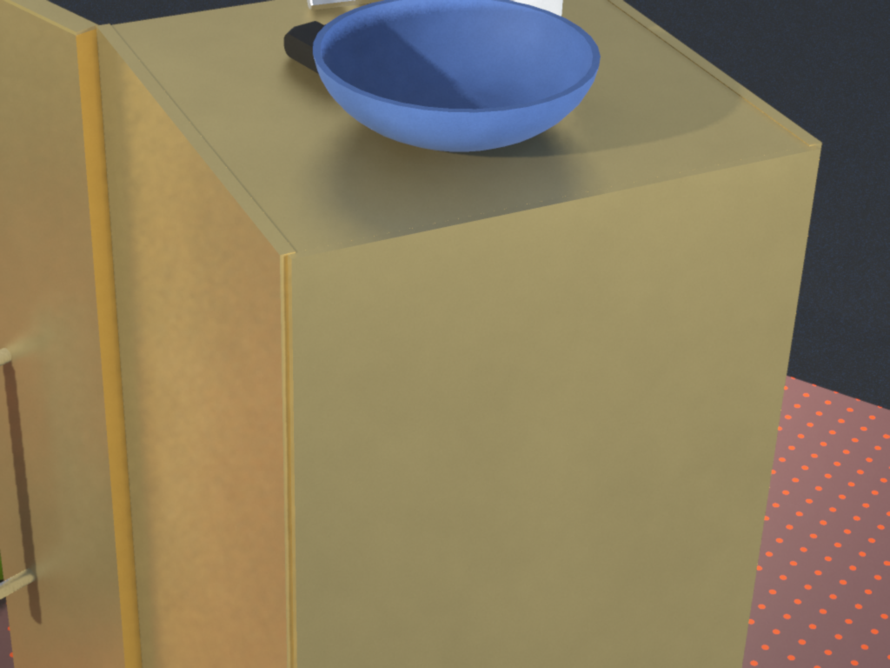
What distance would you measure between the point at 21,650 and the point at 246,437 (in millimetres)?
419

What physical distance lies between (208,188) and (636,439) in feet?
0.684

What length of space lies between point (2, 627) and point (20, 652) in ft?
0.750

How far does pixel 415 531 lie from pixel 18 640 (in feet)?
1.418

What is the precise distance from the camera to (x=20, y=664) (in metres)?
1.126

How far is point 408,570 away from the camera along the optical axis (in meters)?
0.777

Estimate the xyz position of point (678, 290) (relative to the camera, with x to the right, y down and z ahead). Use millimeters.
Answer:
(94, -18, 765)

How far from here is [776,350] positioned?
0.809 m

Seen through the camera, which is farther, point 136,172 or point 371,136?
point 136,172

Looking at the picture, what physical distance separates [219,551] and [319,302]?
0.630 ft

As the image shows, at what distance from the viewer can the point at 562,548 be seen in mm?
811

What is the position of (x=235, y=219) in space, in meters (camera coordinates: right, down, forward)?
(-0.078, -0.043, 0.713)

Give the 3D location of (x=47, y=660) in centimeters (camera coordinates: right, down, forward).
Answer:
(-22.9, 18.8, 109.7)

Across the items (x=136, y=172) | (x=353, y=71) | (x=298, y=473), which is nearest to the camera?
(x=298, y=473)

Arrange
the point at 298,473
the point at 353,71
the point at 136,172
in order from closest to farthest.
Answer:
the point at 298,473, the point at 353,71, the point at 136,172

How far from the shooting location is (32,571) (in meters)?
1.067

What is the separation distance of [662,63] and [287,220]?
21.3 centimetres

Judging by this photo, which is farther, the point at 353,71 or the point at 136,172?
the point at 136,172

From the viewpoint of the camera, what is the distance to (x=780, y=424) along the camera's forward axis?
1.580 meters

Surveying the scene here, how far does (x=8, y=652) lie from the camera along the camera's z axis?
1317mm

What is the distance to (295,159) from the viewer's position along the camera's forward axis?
0.739 m

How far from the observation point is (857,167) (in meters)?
3.506
